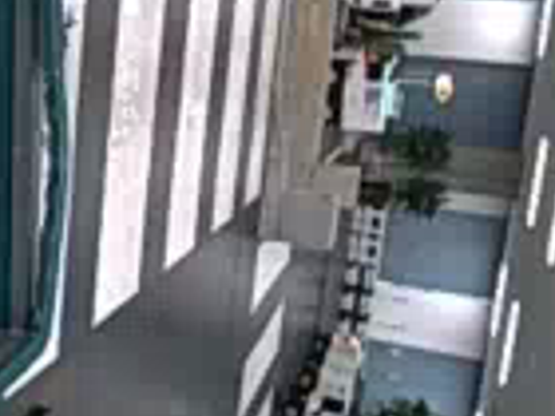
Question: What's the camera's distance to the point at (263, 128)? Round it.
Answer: 6.2 m.

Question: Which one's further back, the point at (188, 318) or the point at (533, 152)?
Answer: The point at (533, 152) is further.

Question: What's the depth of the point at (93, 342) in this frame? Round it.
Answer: It's roughly 3.3 m from the lens.

